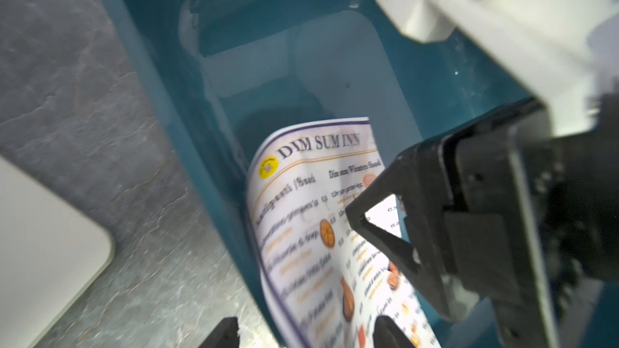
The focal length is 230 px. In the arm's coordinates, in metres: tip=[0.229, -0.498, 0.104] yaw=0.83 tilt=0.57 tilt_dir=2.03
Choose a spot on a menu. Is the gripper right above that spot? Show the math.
Menu: at (333, 282)
Where the gripper would land: (277, 276)
Gap right in the image ~ 0.023 m
Gap up in the image ~ 0.012 m (measured in the arm's xy plane; from this camera angle, the point appears below the landing spot)
Image right, in the arm's axes = (cos(yaw), sin(yaw)) = (cos(0.83), sin(0.83)) = (0.675, 0.738)
Image up, in the arm's axes = (-sin(yaw), cos(yaw)) = (-0.738, 0.675)
Move = gap right * image right + gap up * image up = 0.023 * (0.675, 0.738) + 0.012 * (-0.738, 0.675) = (0.007, 0.025) m
New position = tip + move = (0.229, -0.498) + (0.007, 0.025) = (0.236, -0.473) m
Length of the move = sqrt(0.007**2 + 0.025**2) = 0.026 m
Lined up (within 0.02 m)? 0.026 >= 0.02, so no
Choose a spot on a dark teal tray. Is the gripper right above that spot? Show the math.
Dark teal tray: at (245, 68)
Where the gripper would land: (277, 276)
Gap right in the image ~ -0.025 m
Gap up in the image ~ 0.145 m
Image right, in the arm's axes = (cos(yaw), sin(yaw)) = (cos(0.83), sin(0.83)) = (0.675, 0.738)
Image up, in the arm's axes = (-sin(yaw), cos(yaw)) = (-0.738, 0.675)
Move = gap right * image right + gap up * image up = -0.025 * (0.675, 0.738) + 0.145 * (-0.738, 0.675) = (-0.124, 0.079) m
New position = tip + move = (0.229, -0.498) + (-0.124, 0.079) = (0.105, -0.419) m
Length of the move = sqrt((-0.124)**2 + 0.079**2) = 0.147 m
Lined up (within 0.02 m)? 0.147 >= 0.02, so no
